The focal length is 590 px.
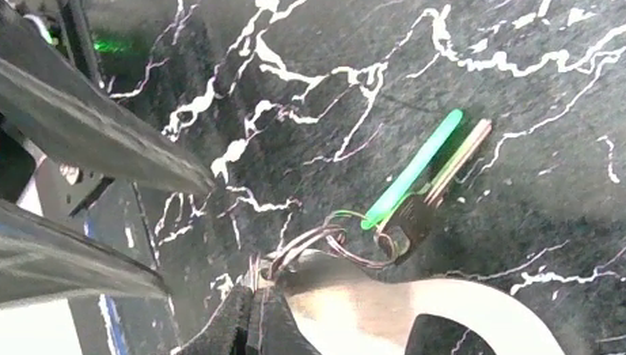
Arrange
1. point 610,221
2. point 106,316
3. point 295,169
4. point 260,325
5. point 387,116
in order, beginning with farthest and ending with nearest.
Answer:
point 106,316 > point 295,169 > point 387,116 > point 610,221 > point 260,325

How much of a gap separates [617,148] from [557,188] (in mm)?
19

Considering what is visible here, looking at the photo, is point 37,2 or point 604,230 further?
point 37,2

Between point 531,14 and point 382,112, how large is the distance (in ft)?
0.195

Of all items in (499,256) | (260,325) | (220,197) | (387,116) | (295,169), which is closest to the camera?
(260,325)

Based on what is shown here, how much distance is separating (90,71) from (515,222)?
0.933 feet

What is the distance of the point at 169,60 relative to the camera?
308 mm

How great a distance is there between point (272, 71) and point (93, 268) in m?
0.126

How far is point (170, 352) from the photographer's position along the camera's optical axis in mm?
327

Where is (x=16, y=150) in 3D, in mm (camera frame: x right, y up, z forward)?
(-107, 10, 208)

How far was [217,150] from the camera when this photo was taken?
0.284 m

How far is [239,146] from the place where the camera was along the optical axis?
0.891 feet

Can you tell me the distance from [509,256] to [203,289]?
166 mm

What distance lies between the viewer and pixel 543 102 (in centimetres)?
17.7

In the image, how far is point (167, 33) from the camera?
0.308 metres

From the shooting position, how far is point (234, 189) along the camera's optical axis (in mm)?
276

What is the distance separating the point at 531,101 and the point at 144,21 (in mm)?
221

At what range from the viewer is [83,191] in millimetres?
374

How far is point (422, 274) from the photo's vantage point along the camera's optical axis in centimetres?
20.5

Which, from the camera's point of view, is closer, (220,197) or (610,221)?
(610,221)

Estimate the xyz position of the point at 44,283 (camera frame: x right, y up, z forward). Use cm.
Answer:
(-8.6, -3.4, 18.1)

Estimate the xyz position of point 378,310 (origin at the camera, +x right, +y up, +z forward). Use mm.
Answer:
(23, -48, 210)

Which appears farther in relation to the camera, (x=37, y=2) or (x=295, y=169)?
(x=37, y=2)
